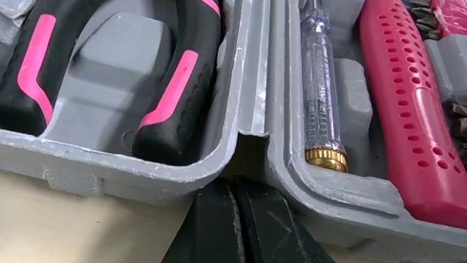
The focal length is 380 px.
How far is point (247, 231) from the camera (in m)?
0.07
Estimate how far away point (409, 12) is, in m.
0.15
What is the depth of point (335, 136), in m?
0.10
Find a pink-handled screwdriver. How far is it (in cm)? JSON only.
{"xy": [410, 104], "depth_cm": 10.9}
